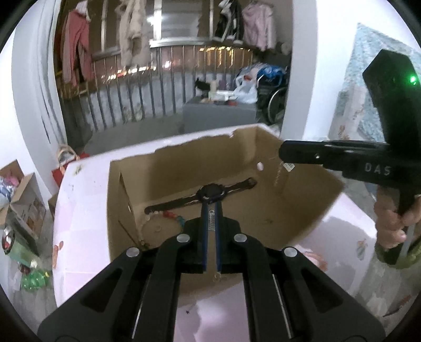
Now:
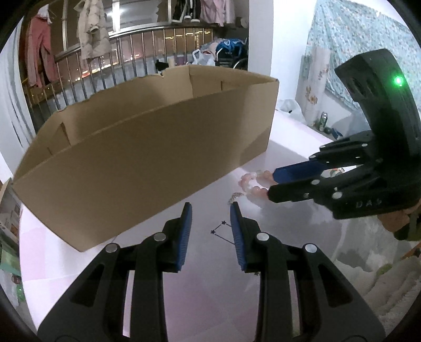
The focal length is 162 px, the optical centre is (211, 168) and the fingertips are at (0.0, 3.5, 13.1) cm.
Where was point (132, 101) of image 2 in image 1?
[197, 158]
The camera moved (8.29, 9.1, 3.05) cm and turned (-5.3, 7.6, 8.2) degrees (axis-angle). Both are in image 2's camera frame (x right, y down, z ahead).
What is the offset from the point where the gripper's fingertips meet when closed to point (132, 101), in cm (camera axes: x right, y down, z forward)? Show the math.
Match in image 1: (197, 158)
Lens distortion: too large to triangulate
Depth by eye ≈ 26.6 cm
Right of the camera ≈ -15.2 cm
Down from the camera ≈ -12.7 cm
From the fingertips = (right, down, depth) − fingertips = (-15.2, -12.7, 26.6) − (0.0, 3.5, 13.1) = (-15.2, -16.2, 13.5) cm
Between the fingers? no
